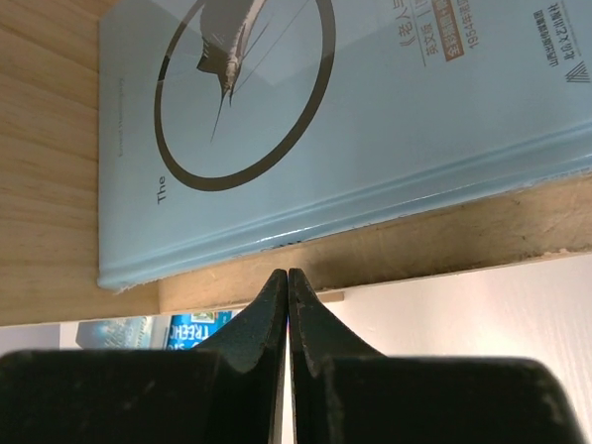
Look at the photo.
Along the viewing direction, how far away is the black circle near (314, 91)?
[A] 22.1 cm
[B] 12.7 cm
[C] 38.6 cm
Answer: [B] 12.7 cm
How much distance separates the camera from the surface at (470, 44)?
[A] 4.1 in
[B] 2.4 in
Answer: [A] 4.1 in
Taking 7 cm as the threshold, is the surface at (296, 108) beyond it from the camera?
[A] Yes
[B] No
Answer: [A] Yes
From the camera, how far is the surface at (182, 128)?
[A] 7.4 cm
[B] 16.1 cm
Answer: [B] 16.1 cm
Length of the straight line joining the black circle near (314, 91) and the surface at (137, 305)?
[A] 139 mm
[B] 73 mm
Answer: [A] 139 mm
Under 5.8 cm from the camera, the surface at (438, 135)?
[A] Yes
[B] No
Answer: [B] No
